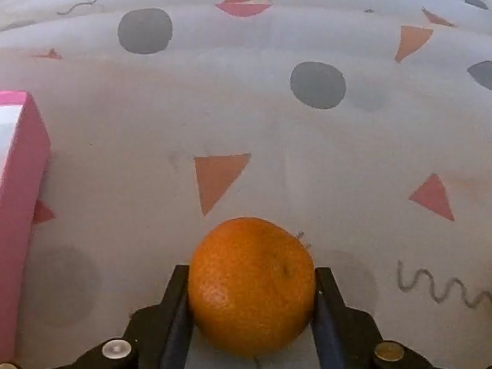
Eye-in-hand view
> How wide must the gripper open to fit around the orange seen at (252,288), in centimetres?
3.5 cm
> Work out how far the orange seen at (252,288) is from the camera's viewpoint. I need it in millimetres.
95 mm
